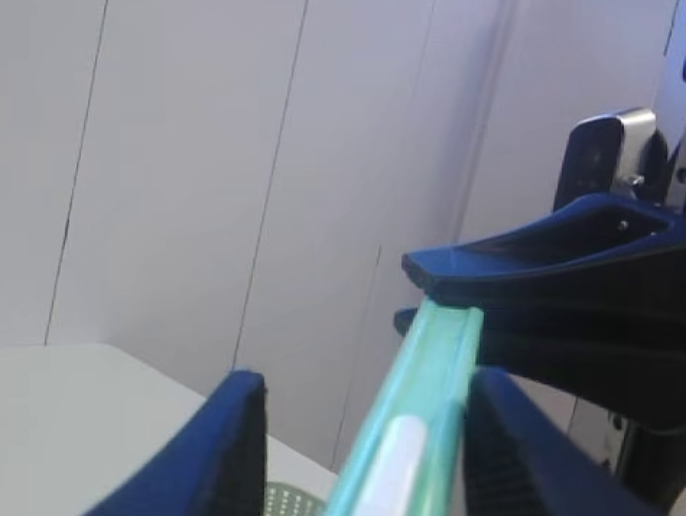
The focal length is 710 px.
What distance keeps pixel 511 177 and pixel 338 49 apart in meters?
0.58

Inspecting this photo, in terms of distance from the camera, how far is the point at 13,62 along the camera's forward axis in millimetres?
930

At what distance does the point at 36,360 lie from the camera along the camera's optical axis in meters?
1.07

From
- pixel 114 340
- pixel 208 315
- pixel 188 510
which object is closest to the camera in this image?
pixel 188 510

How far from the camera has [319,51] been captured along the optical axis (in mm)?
1299

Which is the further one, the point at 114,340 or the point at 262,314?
the point at 262,314

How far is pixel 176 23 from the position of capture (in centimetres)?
107.9

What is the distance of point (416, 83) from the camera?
4.968 ft

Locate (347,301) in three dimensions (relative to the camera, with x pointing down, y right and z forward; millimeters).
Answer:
(95, 10, 1557)

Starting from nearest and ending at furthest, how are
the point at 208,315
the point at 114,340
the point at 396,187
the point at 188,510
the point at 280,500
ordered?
1. the point at 188,510
2. the point at 280,500
3. the point at 114,340
4. the point at 208,315
5. the point at 396,187

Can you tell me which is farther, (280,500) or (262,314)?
(262,314)

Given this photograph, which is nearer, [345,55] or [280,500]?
[280,500]

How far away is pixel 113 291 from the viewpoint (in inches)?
44.84

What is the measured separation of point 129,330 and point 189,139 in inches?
12.97

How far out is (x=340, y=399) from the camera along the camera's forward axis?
163.2cm

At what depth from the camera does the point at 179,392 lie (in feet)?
3.52

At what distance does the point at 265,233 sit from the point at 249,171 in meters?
0.13

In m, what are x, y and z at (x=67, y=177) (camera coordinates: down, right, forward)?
(-0.117, -0.396, 1.028)

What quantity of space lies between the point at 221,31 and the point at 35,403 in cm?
62.4

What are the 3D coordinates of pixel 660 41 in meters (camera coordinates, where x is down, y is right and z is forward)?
(-0.467, 0.685, 1.520)

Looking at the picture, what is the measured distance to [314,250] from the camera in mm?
1436

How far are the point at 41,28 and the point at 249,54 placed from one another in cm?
34.9

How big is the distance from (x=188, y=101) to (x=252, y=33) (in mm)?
166
